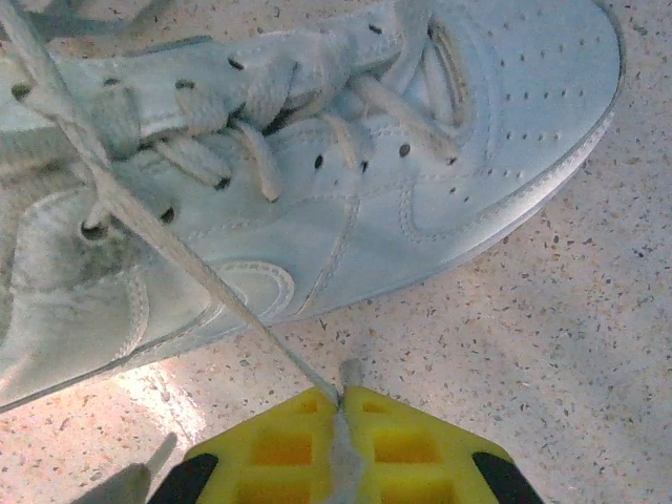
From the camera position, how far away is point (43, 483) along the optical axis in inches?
6.91

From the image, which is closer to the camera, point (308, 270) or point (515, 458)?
point (308, 270)

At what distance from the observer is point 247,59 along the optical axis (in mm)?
91

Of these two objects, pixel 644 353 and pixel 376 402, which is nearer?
pixel 376 402

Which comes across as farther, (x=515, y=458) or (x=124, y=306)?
(x=515, y=458)

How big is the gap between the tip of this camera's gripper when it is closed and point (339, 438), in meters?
0.026

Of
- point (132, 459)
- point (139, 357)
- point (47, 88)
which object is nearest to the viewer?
point (47, 88)

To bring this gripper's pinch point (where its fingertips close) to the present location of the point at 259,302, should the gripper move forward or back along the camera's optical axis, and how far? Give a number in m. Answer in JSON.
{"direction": "forward", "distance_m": 0.023}

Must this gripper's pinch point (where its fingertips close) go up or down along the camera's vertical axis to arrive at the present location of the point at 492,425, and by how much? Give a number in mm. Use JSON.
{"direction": "down", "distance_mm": 45}

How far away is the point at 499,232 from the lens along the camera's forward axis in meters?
0.148

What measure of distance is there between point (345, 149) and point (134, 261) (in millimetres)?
54

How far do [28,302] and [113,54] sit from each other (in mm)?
136

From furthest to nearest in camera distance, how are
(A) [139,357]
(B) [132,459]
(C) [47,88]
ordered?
(B) [132,459] > (A) [139,357] > (C) [47,88]

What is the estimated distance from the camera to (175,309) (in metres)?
0.095

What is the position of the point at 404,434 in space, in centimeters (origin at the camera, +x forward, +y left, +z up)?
(7.1, -1.2, -3.1)

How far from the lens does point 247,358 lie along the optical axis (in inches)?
7.09

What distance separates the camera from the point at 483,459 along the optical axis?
0.061 metres

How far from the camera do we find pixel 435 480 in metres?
0.058

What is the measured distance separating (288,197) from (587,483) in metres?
0.207

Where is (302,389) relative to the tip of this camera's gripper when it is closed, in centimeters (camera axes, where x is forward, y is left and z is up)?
(9.0, 1.7, -2.5)

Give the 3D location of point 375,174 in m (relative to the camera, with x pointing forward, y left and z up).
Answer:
(0.110, -0.010, 0.022)

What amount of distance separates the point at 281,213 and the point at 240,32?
0.112 meters

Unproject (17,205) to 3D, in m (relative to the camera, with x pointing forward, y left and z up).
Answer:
(0.068, 0.053, 0.009)

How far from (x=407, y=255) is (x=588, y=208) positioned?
11.0 centimetres

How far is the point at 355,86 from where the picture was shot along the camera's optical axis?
4.03 inches

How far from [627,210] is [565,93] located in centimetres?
9.4

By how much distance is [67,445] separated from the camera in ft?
0.575
